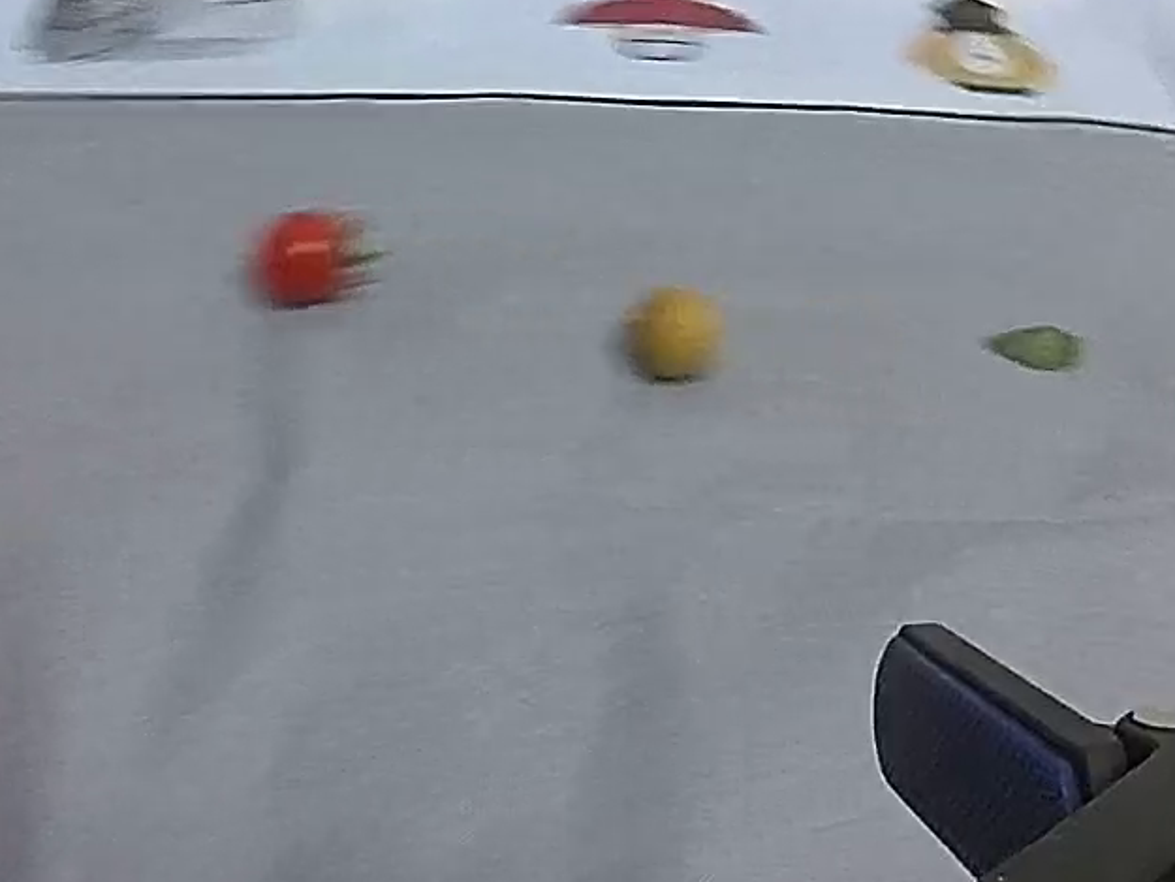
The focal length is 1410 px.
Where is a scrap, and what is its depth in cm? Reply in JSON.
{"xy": [1034, 345], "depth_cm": 42.6}
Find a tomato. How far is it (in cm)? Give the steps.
Position in the image: (305, 258)
Edge pixels: (247, 260), (371, 260)
Size in the image = 371 - 247 = 124 px
Real size ~ 4.1 cm
Depth = focal length * real size / size in the image = 1410 * 4.1 / 124 = 46.6 cm
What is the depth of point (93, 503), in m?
0.40
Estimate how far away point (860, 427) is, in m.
0.40
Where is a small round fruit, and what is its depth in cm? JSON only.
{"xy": [672, 335], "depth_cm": 41.9}
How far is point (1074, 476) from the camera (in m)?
0.38
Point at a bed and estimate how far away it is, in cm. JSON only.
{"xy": [444, 544], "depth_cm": 37.8}
